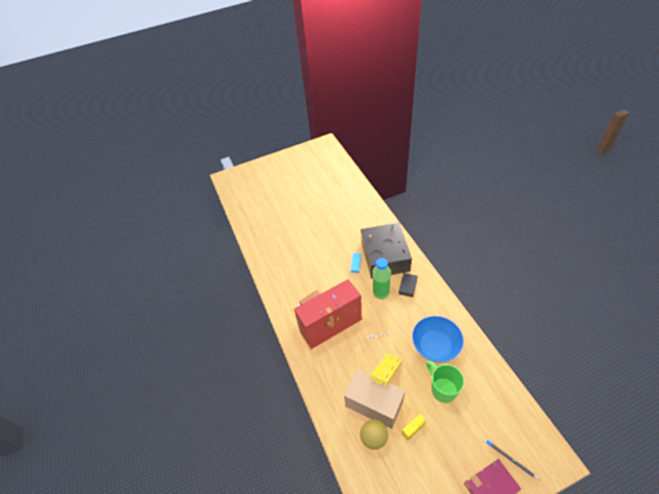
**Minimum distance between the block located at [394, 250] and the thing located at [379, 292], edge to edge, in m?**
0.029

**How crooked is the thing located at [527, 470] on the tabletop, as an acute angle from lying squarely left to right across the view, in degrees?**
41

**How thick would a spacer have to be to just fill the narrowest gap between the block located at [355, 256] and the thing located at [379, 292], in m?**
0.071

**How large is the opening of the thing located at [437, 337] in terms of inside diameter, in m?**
0.130

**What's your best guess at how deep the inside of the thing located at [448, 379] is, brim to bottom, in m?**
0.071

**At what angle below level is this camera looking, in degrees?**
51

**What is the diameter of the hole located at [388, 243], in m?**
0.032

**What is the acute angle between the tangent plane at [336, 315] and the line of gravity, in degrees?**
1

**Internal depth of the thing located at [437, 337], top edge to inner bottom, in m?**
0.039

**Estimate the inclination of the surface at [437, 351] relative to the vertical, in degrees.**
90

